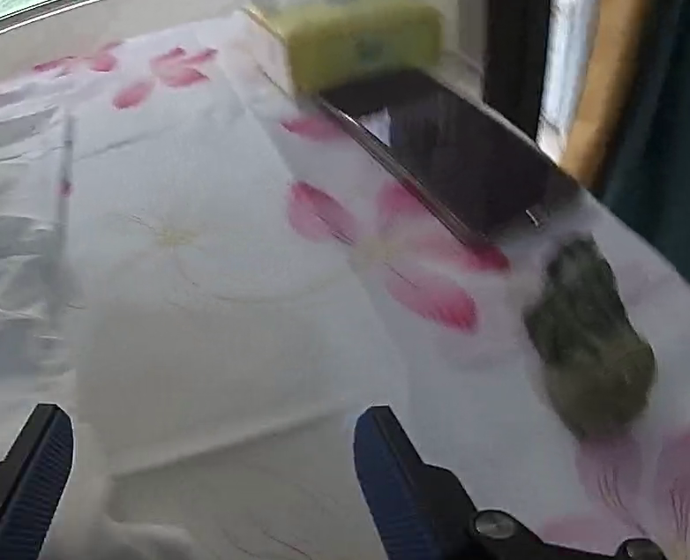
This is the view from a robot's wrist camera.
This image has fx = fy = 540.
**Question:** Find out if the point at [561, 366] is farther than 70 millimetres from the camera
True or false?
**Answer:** true

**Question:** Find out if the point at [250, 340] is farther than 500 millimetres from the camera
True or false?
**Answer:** false

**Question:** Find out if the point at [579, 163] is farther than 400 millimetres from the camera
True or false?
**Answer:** true

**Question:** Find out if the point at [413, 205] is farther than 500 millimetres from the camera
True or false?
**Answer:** false

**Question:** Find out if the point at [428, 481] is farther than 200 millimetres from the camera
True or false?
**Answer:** false

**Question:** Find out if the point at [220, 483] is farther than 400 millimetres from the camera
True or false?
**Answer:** false

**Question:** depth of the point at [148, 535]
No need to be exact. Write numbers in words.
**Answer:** one hundred forty-seven millimetres

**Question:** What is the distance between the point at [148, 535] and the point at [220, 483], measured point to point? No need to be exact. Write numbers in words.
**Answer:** twenty-nine millimetres

